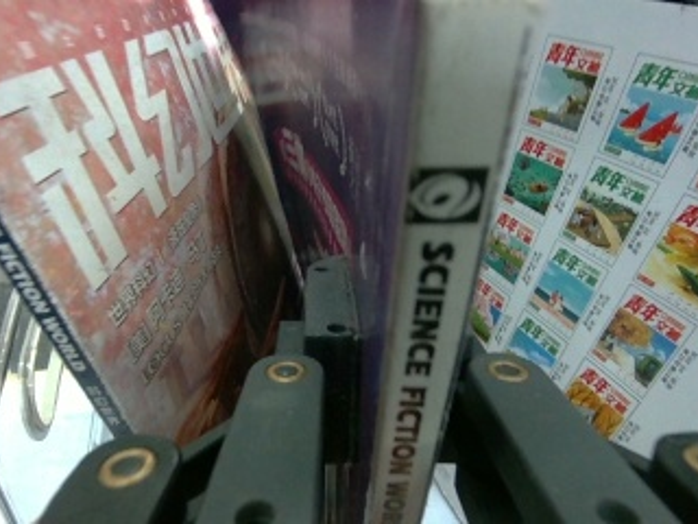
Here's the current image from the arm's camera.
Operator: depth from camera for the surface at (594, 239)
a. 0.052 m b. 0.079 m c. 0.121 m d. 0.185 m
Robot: d.
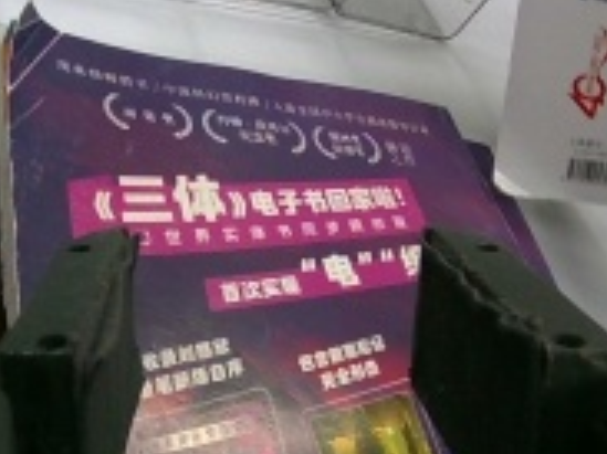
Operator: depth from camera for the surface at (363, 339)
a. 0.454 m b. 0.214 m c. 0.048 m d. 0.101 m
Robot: b.
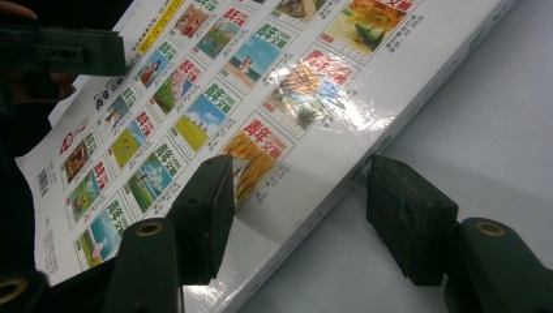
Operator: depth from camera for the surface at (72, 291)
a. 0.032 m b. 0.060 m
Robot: b.
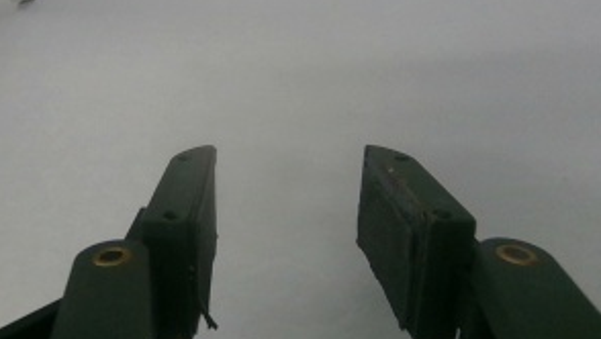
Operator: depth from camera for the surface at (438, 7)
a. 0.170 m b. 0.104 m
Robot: a.
